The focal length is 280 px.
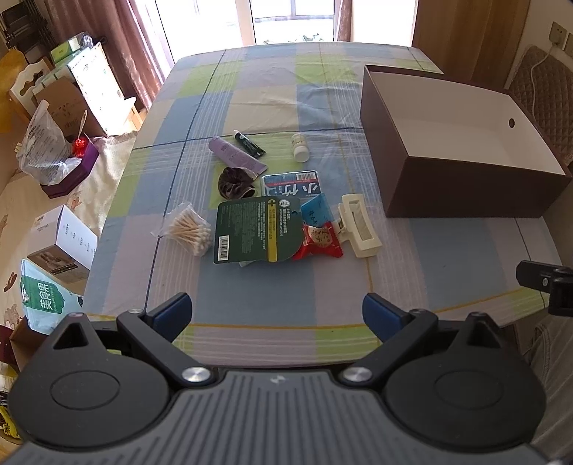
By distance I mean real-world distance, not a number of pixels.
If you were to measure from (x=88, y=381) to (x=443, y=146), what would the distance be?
0.571m

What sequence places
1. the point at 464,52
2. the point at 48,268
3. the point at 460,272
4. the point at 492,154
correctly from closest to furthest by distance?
the point at 460,272 < the point at 492,154 < the point at 48,268 < the point at 464,52

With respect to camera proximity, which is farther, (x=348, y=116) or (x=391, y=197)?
(x=348, y=116)

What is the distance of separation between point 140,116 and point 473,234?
5.737 feet

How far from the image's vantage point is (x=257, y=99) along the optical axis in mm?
549

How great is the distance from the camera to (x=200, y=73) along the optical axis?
0.641 metres

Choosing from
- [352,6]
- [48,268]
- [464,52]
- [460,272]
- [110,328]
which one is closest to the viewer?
[110,328]

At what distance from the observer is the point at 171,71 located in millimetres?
668

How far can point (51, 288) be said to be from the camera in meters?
0.437

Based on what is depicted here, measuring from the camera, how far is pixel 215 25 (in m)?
1.470

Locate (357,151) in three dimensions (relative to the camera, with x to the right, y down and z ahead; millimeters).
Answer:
(123, -140, 452)

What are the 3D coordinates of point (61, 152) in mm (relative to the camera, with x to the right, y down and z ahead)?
(-961, -342, 850)

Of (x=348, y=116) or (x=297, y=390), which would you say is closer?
(x=297, y=390)

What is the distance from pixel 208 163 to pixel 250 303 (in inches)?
10.29

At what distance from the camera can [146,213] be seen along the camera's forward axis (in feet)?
1.335

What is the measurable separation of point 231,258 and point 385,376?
0.281 meters

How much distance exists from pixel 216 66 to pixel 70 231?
608 mm

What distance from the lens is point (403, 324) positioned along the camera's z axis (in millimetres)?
96

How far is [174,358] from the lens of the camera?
6.7cm

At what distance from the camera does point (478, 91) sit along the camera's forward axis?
40.0cm

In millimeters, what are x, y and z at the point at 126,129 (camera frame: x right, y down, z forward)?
(-854, -553, 1220)

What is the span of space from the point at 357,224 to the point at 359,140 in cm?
20.1

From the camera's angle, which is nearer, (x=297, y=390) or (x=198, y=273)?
(x=297, y=390)
